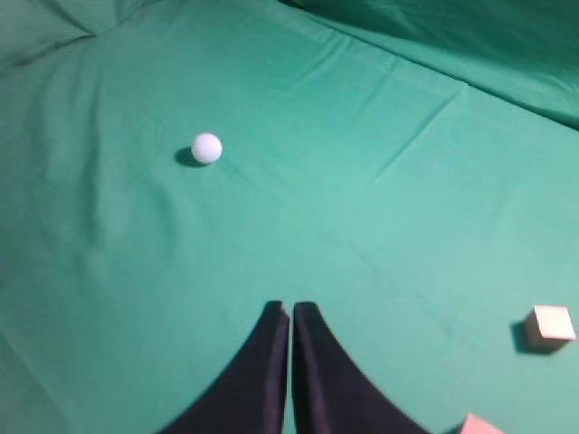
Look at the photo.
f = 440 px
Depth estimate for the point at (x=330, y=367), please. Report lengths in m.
0.082 m
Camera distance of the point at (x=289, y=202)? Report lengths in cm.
57.5 cm
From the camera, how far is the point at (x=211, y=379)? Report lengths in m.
0.436 m
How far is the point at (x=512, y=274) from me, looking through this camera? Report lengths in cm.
49.4 cm
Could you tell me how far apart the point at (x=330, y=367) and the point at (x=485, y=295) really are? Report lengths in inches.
17.7 in
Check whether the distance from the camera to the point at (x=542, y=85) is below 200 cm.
yes
